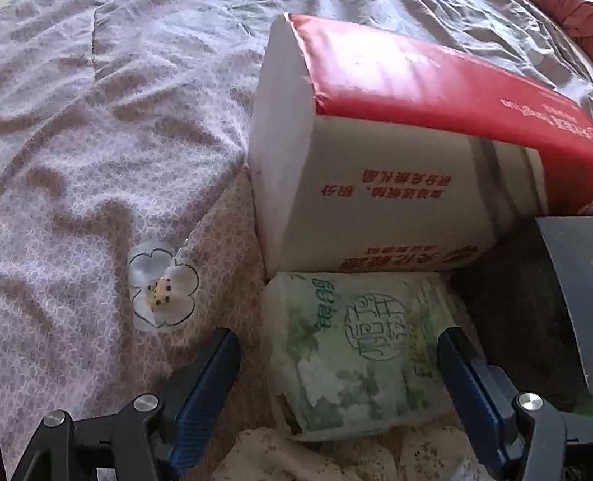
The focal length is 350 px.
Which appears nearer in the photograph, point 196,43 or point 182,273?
point 182,273

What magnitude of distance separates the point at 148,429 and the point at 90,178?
108 millimetres

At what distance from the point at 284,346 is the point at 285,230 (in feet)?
0.116

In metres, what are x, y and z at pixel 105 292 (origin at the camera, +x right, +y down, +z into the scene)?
(-0.069, 0.018, 0.109)

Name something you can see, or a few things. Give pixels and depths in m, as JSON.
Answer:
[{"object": "green tissue pack", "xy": [356, 350], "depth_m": 0.106}]

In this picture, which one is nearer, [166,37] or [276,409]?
[276,409]

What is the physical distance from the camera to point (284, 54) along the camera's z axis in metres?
0.096

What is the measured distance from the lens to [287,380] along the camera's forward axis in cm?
9.7

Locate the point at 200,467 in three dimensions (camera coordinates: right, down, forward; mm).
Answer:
(-34, 75, 93)

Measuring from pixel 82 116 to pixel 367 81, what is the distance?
14.4 cm

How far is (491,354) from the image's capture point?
132mm

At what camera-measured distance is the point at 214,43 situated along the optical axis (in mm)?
199

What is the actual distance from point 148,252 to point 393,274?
9.1cm

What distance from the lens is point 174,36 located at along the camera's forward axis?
0.190 m

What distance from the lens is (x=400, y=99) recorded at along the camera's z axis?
3.12 inches

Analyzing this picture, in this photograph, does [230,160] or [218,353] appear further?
[230,160]

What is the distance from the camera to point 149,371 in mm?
102

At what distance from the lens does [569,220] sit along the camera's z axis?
112mm
